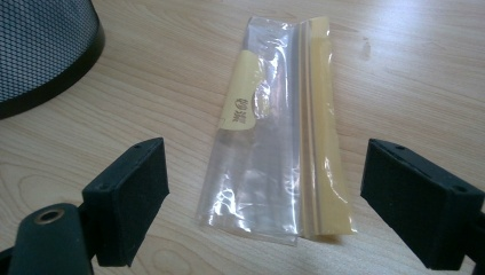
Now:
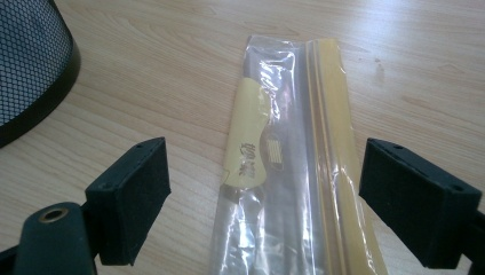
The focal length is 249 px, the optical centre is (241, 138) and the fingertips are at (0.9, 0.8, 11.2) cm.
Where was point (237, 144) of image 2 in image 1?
[233, 100]
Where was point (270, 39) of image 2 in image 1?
[268, 20]
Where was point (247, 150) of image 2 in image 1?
[241, 104]
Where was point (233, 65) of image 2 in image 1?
[235, 42]
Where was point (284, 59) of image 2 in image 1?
[279, 36]
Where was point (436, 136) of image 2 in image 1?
[410, 100]
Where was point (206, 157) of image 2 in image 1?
[207, 112]
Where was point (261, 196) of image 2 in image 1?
[251, 142]
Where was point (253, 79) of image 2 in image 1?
[250, 52]
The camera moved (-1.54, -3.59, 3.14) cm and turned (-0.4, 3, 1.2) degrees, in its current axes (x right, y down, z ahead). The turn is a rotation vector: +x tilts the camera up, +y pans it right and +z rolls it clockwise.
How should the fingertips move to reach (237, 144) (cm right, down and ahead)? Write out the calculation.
Match in image 1: (233, 100)
Lens distortion: small
Corrected for the turn = (233, 100) rotated by (0.4, -3, -1.2) degrees = (219, 98)
Parallax in y = 98 − 144 = -46 px
Pixels from centre = 98 − 138 = -40 px
Depth = (focal length × move down − pixels from centre × move ahead) / parallax = (249 × (-3.59) − (-40) × 3.14) / (-46) = (-893.91 − (-125.6)) / (-46) = -768.31 / (-46) = 16.7 cm
Right of the camera = (x − centre x) × depth / focal length = (237 − 241) × 16.7 / 249 = -0.3 cm
Down from the camera = (y − centre y) × depth / focal length = (144 − 138) × 16.7 / 249 = 0.4 cm
Offset = (right, down, depth) − fingertips = (-0.3, 0.4, 16.7) − (0.9, 0.8, 11.2) = (-1.2, -0.4, 5.5) cm
Would closing now pinch that exact spot? no
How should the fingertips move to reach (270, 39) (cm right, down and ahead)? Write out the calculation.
Match in image 1: (268, 20)
Lens distortion: small
Corrected for the turn = (268, 20) rotated by (0.4, -3, -1.2) degrees = (252, 18)
Parallax in y = 18 − 39 = -21 px
Pixels from centre = 18 − 138 = -120 px
Depth = (focal length × move down − pixels from centre × move ahead) / parallax = (249 × (-3.59) − (-120) × 3.14) / (-21) = (-893.91 − (-376.8)) / (-21) = -517.11 / (-21) = 24.6 cm
Right of the camera = (x − centre x) × depth / focal length = (270 − 241) × 24.6 / 249 = 2.9 cm
Down from the camera = (y − centre y) × depth / focal length = (39 − 138) × 24.6 / 249 = -9.8 cm
Offset = (right, down, depth) − fingertips = (2.9, -9.8, 24.6) − (0.9, 0.8, 11.2) = (2.0, -10.6, 13.4) cm
Would closing now pinch that exact spot? no
